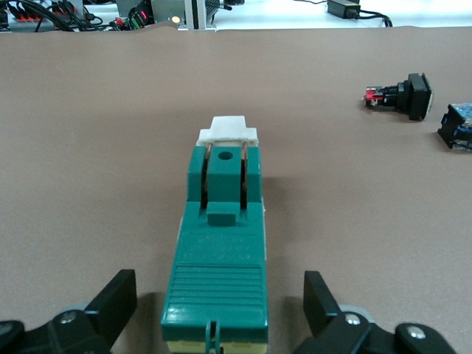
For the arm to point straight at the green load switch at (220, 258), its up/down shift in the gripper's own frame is 3 centimeters up.
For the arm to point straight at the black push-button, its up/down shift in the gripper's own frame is 14 centimeters up.
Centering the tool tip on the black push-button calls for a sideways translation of 18 centimeters to the right.
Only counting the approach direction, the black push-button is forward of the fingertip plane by 15 centimeters.
